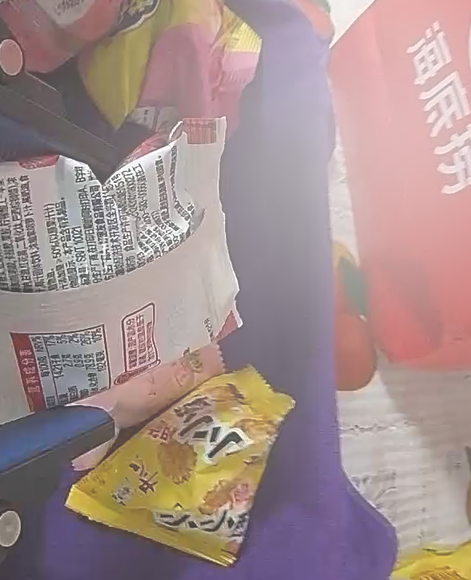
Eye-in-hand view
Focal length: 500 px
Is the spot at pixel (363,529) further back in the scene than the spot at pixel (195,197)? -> Yes
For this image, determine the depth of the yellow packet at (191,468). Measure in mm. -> ~153 mm
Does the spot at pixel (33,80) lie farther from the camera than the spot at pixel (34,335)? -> No
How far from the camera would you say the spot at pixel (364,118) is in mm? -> ~268 mm
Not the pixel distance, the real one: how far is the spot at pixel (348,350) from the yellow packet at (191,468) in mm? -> ~131 mm
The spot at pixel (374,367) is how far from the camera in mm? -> ~262 mm
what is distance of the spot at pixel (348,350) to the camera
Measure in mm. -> ~258 mm
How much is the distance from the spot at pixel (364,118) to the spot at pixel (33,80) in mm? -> ~226 mm
